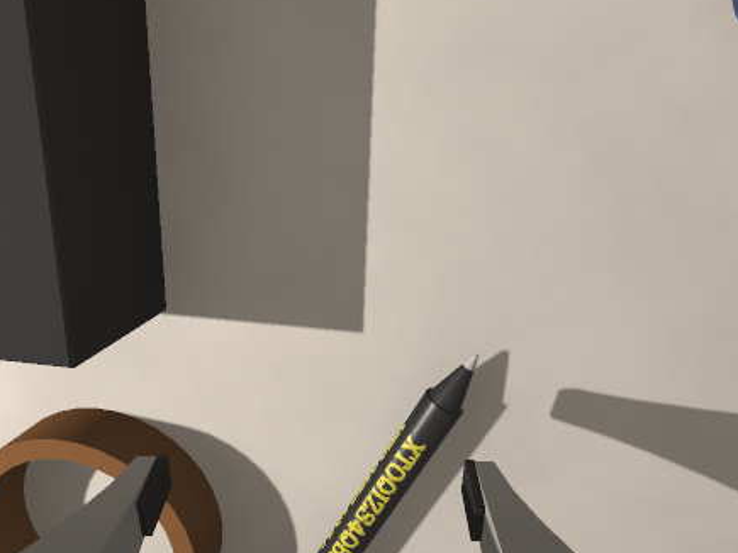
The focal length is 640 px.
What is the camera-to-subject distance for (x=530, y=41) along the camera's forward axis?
17.8cm

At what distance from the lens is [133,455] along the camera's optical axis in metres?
0.211

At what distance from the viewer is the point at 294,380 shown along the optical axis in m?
0.215

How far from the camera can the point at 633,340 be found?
0.192 meters

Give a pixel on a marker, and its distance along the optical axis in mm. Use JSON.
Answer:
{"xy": [369, 511], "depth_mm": 207}

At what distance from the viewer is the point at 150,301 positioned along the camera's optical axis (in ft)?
0.667

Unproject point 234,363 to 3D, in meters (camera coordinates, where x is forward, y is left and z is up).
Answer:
(0.217, 0.046, -0.030)

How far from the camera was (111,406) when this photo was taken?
0.229 m

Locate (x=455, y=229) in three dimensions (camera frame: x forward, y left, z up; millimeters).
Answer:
(193, -26, 14)

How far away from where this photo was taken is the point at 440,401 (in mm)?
195

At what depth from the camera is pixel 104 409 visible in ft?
0.755
